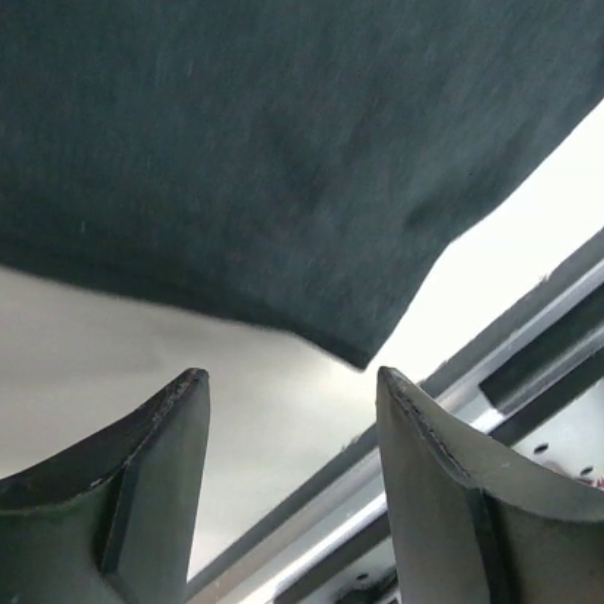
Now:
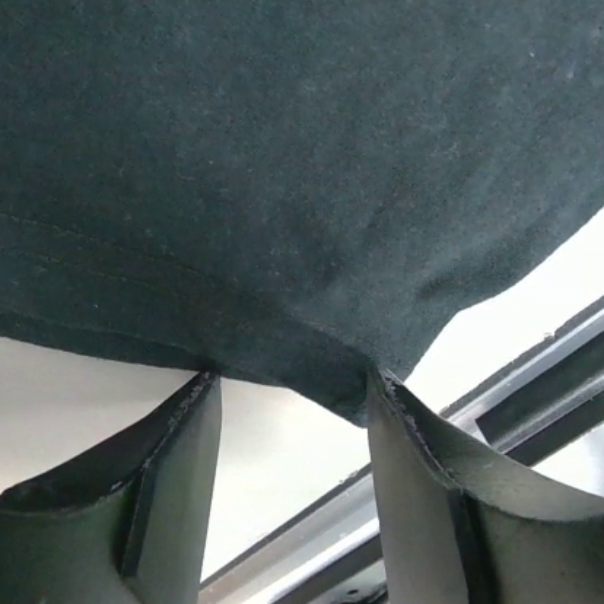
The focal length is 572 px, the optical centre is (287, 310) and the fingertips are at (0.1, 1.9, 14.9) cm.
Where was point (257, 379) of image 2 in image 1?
[252, 317]
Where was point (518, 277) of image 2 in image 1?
[506, 200]
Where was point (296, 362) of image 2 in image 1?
[288, 300]
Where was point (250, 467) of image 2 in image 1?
[249, 430]
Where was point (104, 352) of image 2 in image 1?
[94, 284]
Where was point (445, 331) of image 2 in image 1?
[437, 267]
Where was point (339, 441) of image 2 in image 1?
[338, 392]
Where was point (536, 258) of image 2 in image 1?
[522, 178]
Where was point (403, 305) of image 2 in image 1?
[391, 234]
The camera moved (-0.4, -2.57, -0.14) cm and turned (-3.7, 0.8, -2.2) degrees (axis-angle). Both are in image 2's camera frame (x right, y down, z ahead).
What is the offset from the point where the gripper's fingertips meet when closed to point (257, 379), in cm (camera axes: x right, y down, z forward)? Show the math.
Match in image 1: (252, 317)
Lens distortion: small
Without the rotation = (252, 317) rotated by (3.7, -0.8, 2.2) degrees = (244, 279)
Shift in y = 279 - 379 = -100 px
Pixels from centre = 279 - 310 = -31 px
Depth = (focal length * move down - pixels from centre * move ahead) / shift = (572 * (-2.57) - (-31) * (-0.14)) / (-100) = (-1470.04 - 4.34) / (-100) = -1474.38 / (-100) = 14.7 cm
Right of the camera = (x - centre x) * depth / focal length = (257 - 287) * 14.7 / 572 = -0.8 cm
Down from the camera = (y - centre y) * depth / focal length = (379 - 310) * 14.7 / 572 = 1.8 cm
From the fingertips = (right, down, depth) - fingertips = (-0.8, 1.8, 14.7) - (0.1, 1.9, 14.9) = (-0.9, -0.1, -0.2) cm
Between the fingers? yes
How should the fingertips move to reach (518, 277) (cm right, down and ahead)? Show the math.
Match in image 1: (506, 200)
Lens distortion: small
Without the rotation = (506, 200) rotated by (3.7, -0.8, 2.2) degrees = (505, 170)
Shift in y = 170 - 277 = -107 px
Pixels from centre = 170 - 310 = -140 px
Depth = (focal length * move down - pixels from centre * move ahead) / shift = (572 * (-2.57) - (-140) * (-0.14)) / (-107) = (-1470.04 - 19.6) / (-107) = -1489.64 / (-107) = 13.9 cm
Right of the camera = (x - centre x) * depth / focal length = (518 - 287) * 13.9 / 572 = 5.6 cm
Down from the camera = (y - centre y) * depth / focal length = (277 - 310) * 13.9 / 572 = -0.8 cm
From the fingertips = (right, down, depth) - fingertips = (5.6, -0.8, 13.9) - (0.1, 1.9, 14.9) = (5.5, -2.7, -1.0) cm
Between the fingers? no
